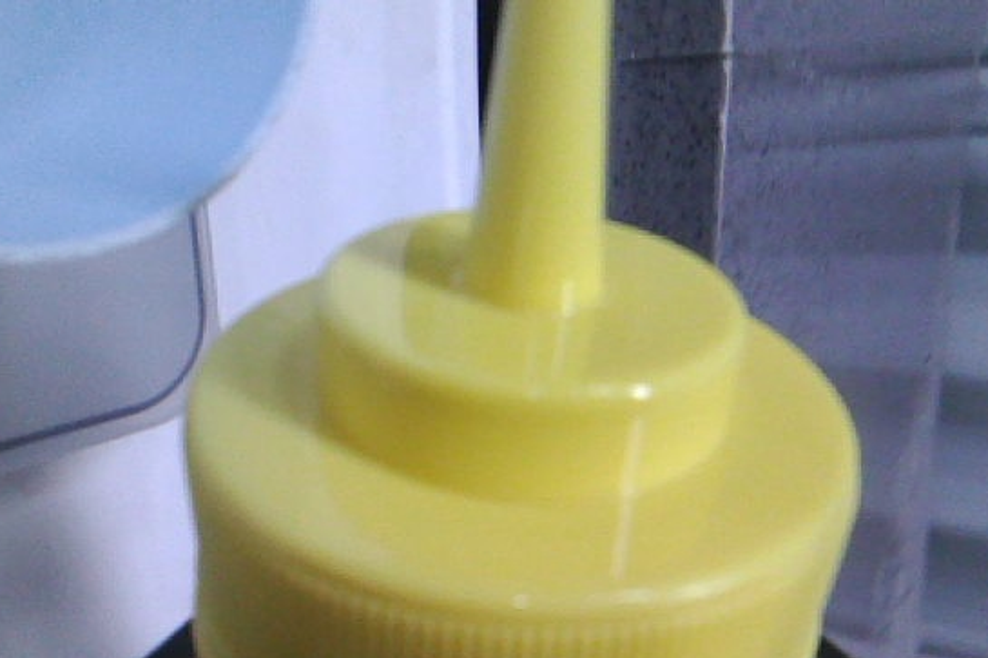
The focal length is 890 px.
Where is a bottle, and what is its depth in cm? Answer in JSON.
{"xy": [526, 497], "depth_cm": 6.9}
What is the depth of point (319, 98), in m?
0.270
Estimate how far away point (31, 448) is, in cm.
17.3
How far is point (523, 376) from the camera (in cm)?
6.8
